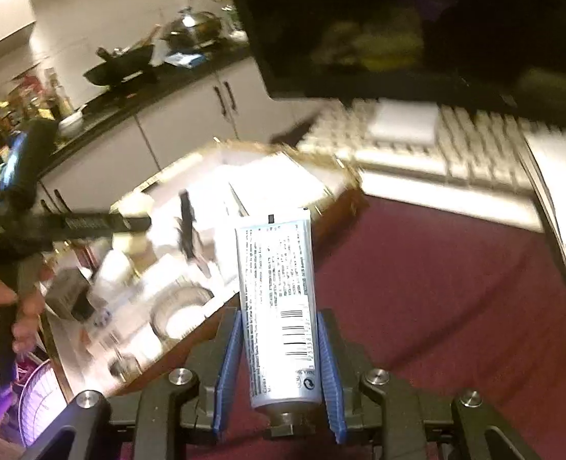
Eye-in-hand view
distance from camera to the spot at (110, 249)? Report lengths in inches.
Around 12.1 inches.
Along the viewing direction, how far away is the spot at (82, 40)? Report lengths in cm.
Around 102.5 centimeters.
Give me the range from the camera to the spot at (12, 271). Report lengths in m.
Around 0.165 meters.
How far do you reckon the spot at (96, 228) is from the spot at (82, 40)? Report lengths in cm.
Around 141.3 centimeters.
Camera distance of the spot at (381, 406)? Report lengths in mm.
Around 71 millimeters.
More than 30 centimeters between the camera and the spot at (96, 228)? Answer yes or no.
No.
